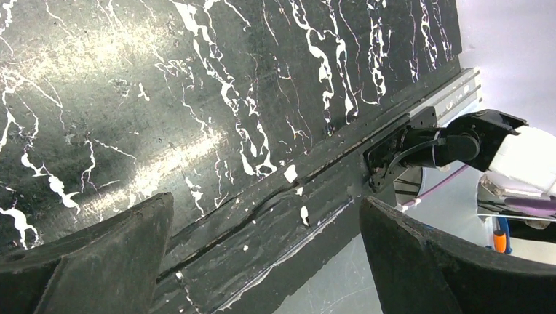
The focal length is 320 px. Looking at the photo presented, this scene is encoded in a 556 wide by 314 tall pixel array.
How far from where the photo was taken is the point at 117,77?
0.260 m

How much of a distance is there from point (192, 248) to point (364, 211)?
0.722 feet

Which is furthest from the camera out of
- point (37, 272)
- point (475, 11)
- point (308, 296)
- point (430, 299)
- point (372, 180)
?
point (475, 11)

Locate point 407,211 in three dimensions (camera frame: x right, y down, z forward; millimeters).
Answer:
(222, 95, 542)

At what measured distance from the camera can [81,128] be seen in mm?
246

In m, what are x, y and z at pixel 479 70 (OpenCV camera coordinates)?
(0.414, -0.177, 0.653)

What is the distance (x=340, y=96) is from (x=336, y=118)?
2.9 cm

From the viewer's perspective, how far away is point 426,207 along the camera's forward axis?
58.1cm

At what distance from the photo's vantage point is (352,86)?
437 millimetres

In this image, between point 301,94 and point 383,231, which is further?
point 301,94

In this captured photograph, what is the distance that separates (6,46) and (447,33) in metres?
0.642

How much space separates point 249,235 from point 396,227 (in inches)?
10.46

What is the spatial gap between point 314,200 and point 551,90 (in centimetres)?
51.2

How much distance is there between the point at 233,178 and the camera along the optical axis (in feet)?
1.097

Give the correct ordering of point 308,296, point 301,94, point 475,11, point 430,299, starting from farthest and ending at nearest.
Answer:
point 475,11
point 308,296
point 301,94
point 430,299

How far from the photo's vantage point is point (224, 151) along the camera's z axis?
325mm

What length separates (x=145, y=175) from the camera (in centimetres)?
27.8

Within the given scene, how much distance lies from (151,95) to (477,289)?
274mm

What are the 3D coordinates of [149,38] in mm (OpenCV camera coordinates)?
(-113, -103, 273)

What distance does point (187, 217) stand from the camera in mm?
306

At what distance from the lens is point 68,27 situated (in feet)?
0.776

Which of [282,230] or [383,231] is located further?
[282,230]

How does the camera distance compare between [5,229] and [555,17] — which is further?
[555,17]
